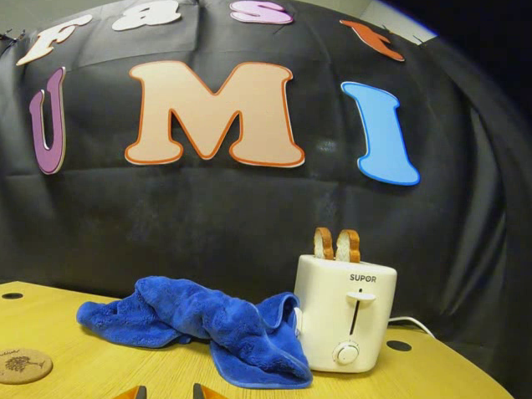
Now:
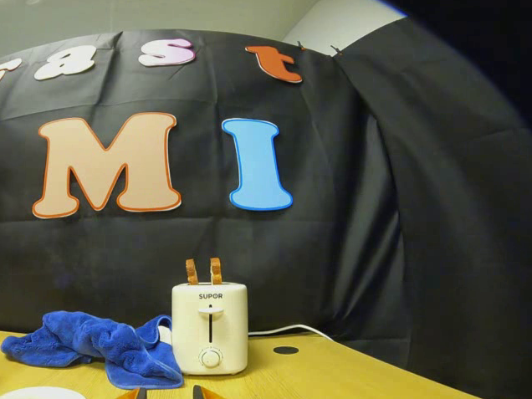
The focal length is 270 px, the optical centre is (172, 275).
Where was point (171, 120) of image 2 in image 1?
[286, 72]
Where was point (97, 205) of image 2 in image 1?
[205, 153]
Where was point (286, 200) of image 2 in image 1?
[414, 176]
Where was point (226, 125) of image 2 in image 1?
[345, 87]
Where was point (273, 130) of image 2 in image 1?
[393, 101]
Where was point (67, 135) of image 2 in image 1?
[165, 77]
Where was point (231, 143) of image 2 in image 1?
[353, 106]
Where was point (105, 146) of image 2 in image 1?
[213, 91]
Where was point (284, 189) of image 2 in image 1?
[412, 164]
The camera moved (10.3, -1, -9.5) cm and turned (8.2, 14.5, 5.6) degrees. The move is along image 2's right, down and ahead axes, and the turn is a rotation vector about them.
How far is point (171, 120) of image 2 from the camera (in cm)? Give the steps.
In image 1: (286, 72)
Lens distortion: too large to triangulate
Depth by eye ≈ 65.7 cm
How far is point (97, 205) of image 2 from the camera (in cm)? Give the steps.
In image 1: (205, 153)
Lens distortion: too large to triangulate
Depth by eye ≈ 66.2 cm
